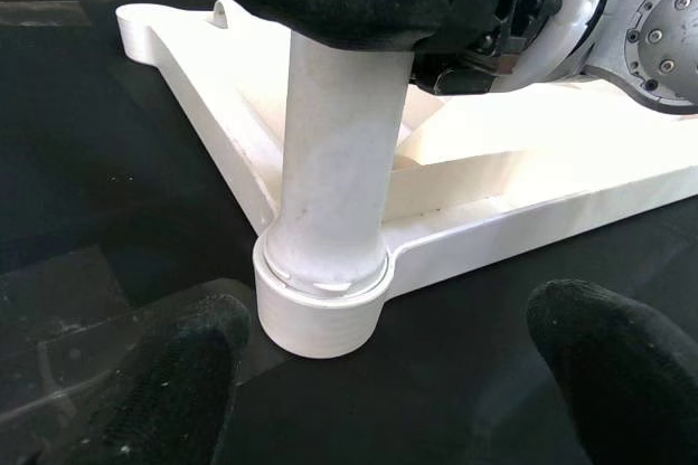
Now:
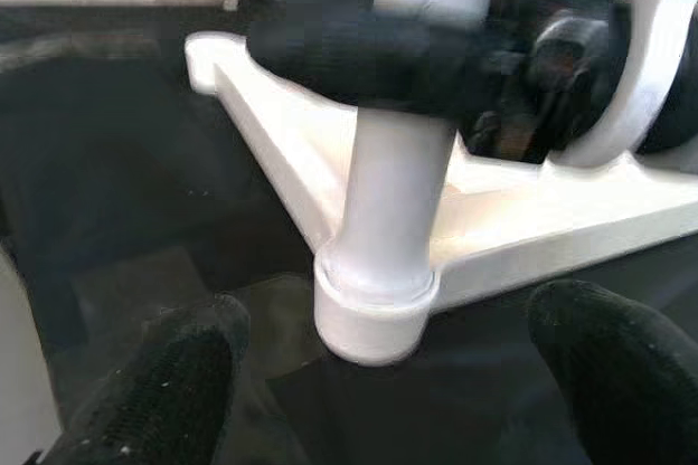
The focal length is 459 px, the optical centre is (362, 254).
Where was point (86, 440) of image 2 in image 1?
on the gripper
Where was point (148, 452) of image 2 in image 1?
on the gripper
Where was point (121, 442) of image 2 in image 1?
on the gripper
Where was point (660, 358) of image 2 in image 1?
on the gripper
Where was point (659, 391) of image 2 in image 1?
on the gripper
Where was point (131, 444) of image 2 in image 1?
on the gripper
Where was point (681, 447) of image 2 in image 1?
on the gripper
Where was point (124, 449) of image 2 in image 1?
on the gripper
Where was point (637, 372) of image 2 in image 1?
on the gripper
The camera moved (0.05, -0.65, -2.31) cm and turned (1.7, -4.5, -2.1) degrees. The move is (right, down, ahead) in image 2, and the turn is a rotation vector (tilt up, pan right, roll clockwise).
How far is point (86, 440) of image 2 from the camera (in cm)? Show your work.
Match in image 1: it moves with the camera, so can't triangulate
Depth ≈ 5.8 cm
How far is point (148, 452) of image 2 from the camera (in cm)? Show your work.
Match in image 1: it moves with the camera, so can't triangulate
Depth ≈ 5.9 cm
